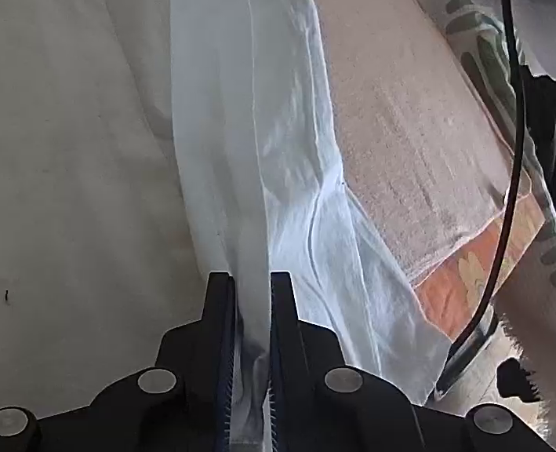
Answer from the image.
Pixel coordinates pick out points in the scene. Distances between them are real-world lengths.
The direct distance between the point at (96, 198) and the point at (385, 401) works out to 9 centimeters.
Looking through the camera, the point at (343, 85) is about 30 centimeters away.
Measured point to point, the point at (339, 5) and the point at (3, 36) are 31 centimeters apart.
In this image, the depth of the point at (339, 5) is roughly 37 centimeters.
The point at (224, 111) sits 14 centimeters from the camera.
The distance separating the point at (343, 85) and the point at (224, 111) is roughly 18 centimeters.
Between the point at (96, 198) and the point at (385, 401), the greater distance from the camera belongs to the point at (96, 198).
